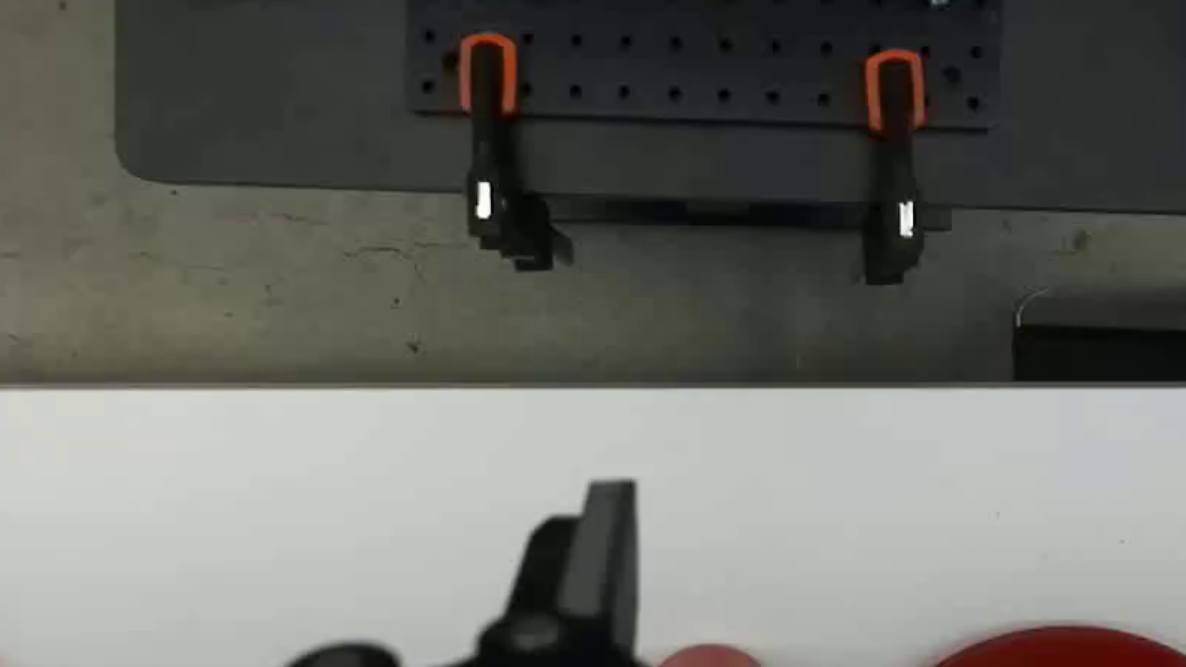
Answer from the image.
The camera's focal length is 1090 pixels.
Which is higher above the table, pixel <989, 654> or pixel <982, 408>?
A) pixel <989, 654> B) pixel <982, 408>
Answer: A)
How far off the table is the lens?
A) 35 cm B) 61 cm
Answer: B)
